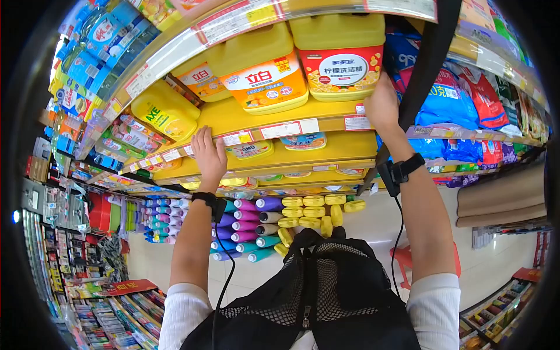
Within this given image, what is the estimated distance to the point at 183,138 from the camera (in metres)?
0.450

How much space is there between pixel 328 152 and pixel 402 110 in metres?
0.328

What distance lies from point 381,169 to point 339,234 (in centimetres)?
103.2

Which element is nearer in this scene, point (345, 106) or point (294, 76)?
point (294, 76)

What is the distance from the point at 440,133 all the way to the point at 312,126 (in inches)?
13.69

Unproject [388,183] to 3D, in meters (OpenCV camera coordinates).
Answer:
(0.198, 0.004, 0.306)

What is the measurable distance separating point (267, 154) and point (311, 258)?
39.2 cm

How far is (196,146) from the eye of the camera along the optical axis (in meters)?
0.420

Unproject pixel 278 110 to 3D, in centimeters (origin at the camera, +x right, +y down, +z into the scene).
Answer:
(-1.5, -14.4, 34.7)

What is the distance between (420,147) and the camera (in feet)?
1.590

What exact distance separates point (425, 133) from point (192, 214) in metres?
0.590

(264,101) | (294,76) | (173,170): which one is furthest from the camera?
(173,170)

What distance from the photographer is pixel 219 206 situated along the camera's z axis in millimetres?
445

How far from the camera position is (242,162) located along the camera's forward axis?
67.4 cm

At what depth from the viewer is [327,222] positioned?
3.737ft

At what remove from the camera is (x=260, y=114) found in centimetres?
35.9

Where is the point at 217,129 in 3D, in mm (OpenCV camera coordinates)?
(-175, -132, 421)

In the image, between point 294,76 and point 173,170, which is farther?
point 173,170

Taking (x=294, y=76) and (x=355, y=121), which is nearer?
(x=294, y=76)

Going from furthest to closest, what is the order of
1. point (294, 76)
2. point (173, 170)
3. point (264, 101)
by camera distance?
point (173, 170)
point (264, 101)
point (294, 76)

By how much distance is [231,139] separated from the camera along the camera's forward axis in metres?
0.415

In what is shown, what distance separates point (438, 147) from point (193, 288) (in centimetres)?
81.6

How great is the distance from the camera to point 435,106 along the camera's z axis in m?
0.250
